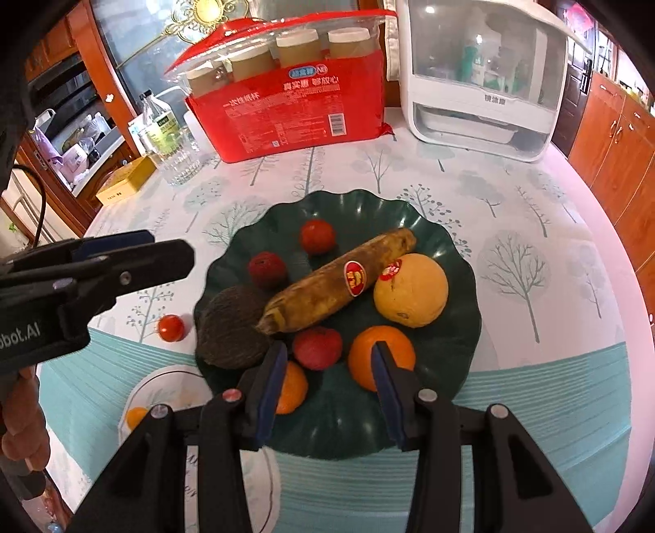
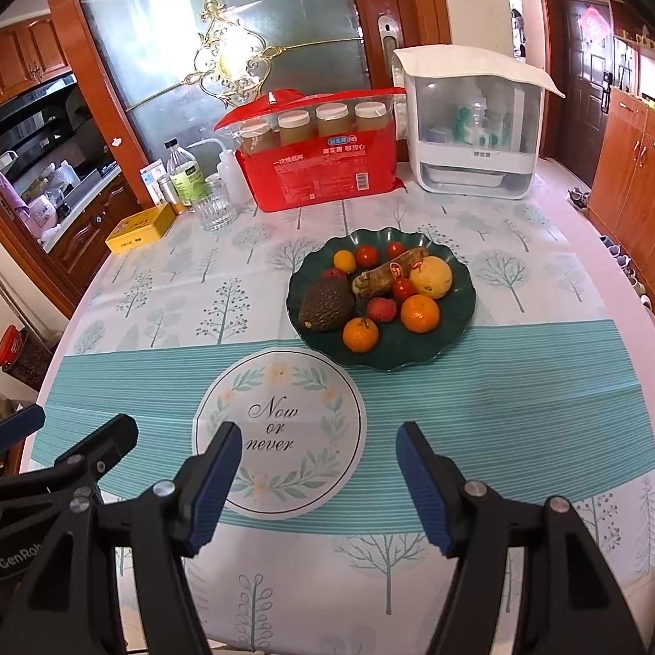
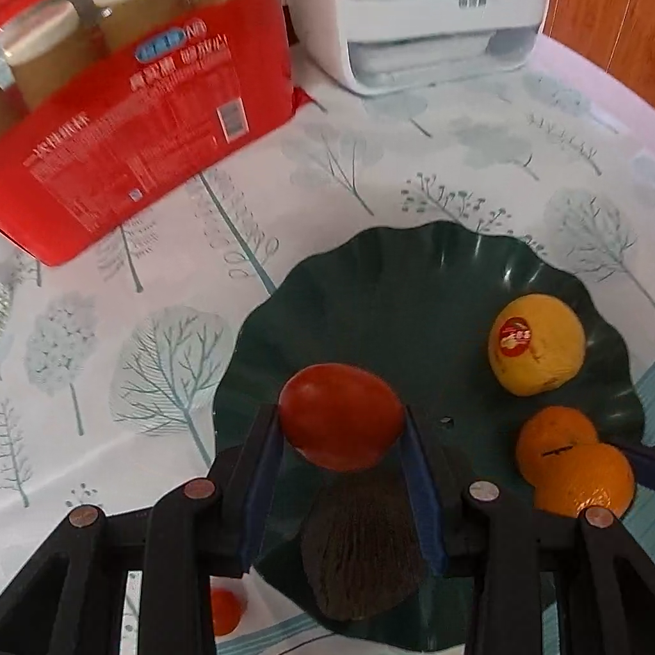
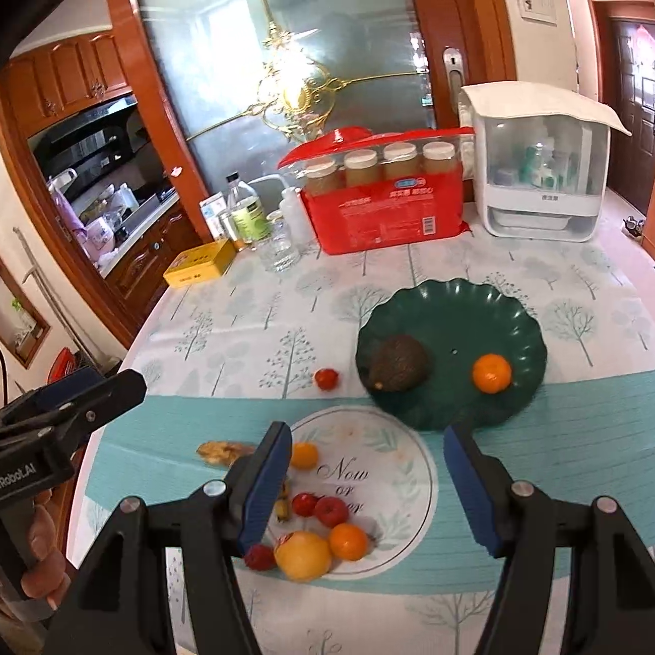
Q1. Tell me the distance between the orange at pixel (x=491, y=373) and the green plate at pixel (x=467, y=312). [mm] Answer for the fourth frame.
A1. It comes to 123 mm.

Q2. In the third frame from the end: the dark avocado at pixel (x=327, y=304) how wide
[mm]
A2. Approximately 62 mm.

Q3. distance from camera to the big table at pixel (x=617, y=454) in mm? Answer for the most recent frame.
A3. Close to 249 mm.

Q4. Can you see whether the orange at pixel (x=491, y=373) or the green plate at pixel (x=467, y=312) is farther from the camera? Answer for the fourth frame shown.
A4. The farther one is the green plate.

